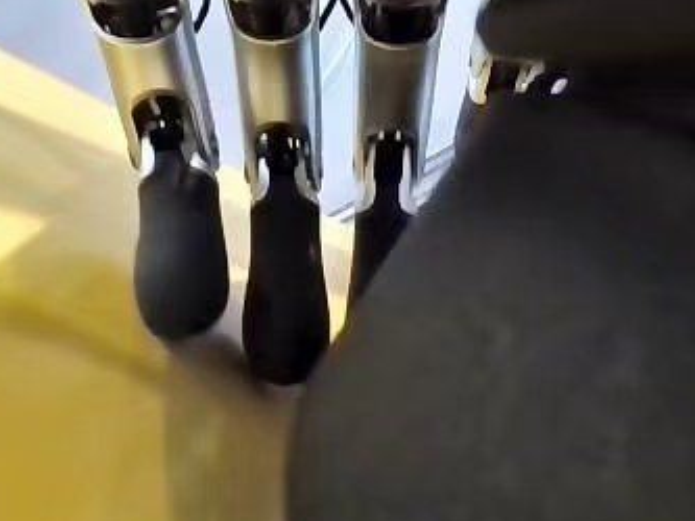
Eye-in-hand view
depth at the spot at (184, 424): 4.6 in.
measured depth of the spot at (282, 386): 5.8 in.
the spot at (151, 469) camera depth: 3.9 in.
depth reading for the spot at (430, 386): 2.4 in.
farther from camera (the spot at (518, 417) vs the spot at (130, 382)): The spot at (130, 382).
d(the spot at (130, 382), the spot at (282, 386)): 1.5 in.
the spot at (305, 219) distance from lens: 5.1 in.
